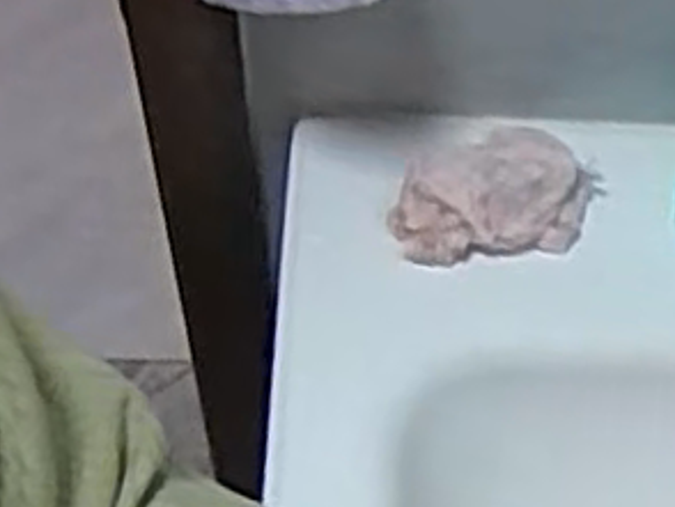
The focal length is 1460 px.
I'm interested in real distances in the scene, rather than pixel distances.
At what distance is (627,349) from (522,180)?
10.8cm

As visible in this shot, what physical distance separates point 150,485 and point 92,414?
0.028 meters

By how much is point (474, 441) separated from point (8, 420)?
0.411 meters

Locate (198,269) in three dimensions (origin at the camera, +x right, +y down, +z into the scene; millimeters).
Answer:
(-83, 9, 889)

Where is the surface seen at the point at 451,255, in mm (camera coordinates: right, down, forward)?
(61, 1, 784)

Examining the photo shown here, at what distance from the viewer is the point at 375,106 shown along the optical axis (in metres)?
0.823

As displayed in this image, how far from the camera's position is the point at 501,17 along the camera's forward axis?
30.36 inches

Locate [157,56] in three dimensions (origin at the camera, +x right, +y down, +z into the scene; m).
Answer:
(-0.102, -0.112, 0.837)

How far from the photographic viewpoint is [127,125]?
6.142 feet

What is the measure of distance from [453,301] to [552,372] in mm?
66

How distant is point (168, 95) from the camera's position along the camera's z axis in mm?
844

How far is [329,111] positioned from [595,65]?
0.152 m

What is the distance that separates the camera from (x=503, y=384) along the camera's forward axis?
78.6cm

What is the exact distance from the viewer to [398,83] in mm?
812

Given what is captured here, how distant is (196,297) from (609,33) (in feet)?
0.978

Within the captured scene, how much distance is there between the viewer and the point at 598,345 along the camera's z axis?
0.776 meters

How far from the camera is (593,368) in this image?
2.556ft

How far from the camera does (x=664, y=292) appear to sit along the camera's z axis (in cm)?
78.5
